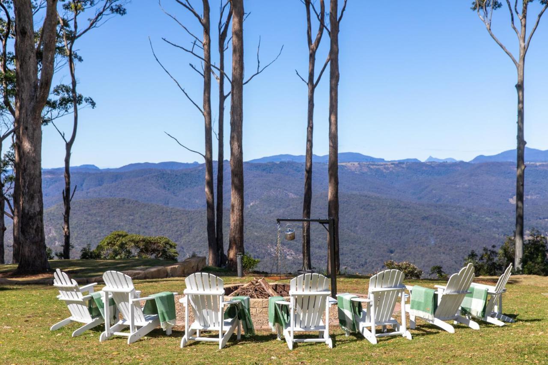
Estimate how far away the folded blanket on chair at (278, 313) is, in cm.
637.5
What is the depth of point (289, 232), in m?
8.531
